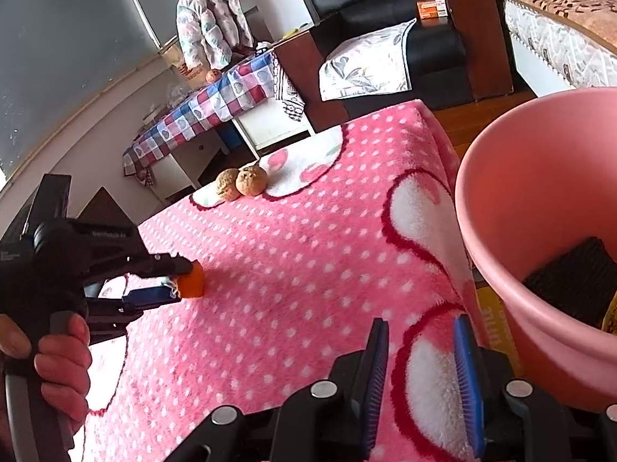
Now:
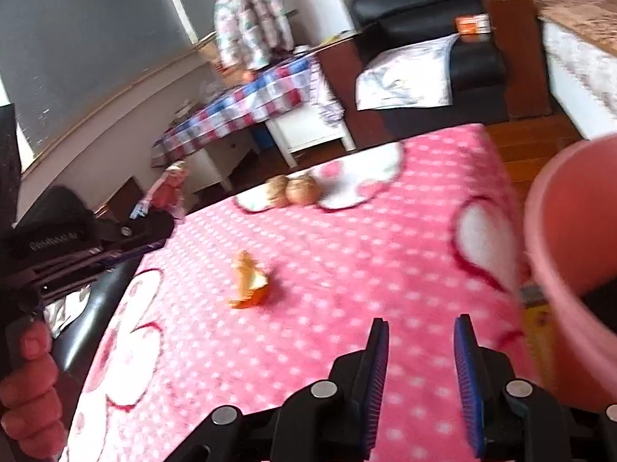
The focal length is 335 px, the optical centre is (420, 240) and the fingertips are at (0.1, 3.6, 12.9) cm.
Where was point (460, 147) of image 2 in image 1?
[400, 124]
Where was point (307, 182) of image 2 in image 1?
[253, 173]
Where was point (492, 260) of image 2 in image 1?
[423, 232]
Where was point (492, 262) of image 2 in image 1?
[424, 234]
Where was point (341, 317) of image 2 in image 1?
[280, 302]
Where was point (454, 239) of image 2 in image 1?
[387, 214]
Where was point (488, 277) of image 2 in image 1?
[419, 249]
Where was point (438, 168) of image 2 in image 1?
[377, 146]
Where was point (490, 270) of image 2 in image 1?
[421, 242]
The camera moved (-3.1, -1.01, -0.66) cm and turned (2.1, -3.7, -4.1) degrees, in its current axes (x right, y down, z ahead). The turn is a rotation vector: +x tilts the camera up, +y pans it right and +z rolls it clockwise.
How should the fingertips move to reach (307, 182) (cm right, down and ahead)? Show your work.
Same point in image 1: (253, 173)
Lens distortion: too large to triangulate
Depth ≈ 33.8 cm
Right of the camera ≈ -12.0 cm
Down from the camera ≈ -6.2 cm
Offset = (right, down, depth) - fingertips = (-12.0, -6.2, 33.8) - (0.1, 3.6, 12.9) = (-12.1, -9.8, 20.9) cm
If I closed now, would that point be between the fingertips? no
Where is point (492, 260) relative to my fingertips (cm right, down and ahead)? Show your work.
Same point in image 1: (423, 232)
Lens distortion: small
Without the rotation = (423, 232) rotated by (-2.1, 3.7, 4.1) degrees = (445, 245)
Disparity in x = 445 - 492 = -47 px
Pixels from centre = 445 - 420 = 25 px
Depth = (focal length * move right - pixels from centre * move ahead) / disparity = (335 * (-3.1) - 25 * (-0.66)) / (-47) = (-1038.5 - (-16.5)) / (-47) = -1022 / (-47) = 21.7 cm
Right of the camera = (x - centre x) * depth / focal length = (492 - 420) * 21.7 / 335 = 4.7 cm
Down from the camera = (y - centre y) * depth / focal length = (260 - 240) * 21.7 / 335 = 1.3 cm
Offset = (right, down, depth) - fingertips = (4.7, 1.3, 21.7) - (0.1, 3.6, 12.9) = (4.6, -2.3, 8.8) cm
If I closed now, would that point be between the fingertips? no
